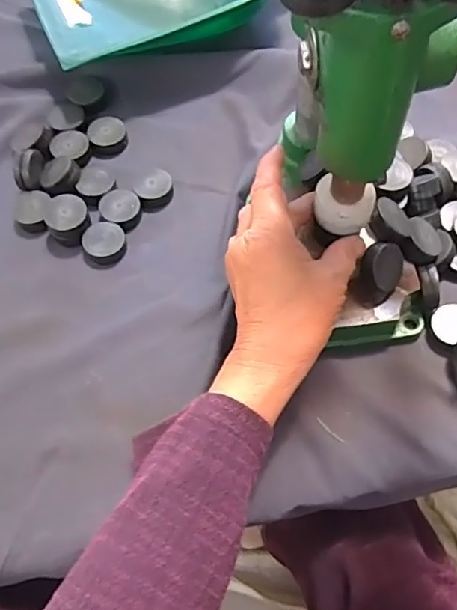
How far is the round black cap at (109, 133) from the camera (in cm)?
47.9
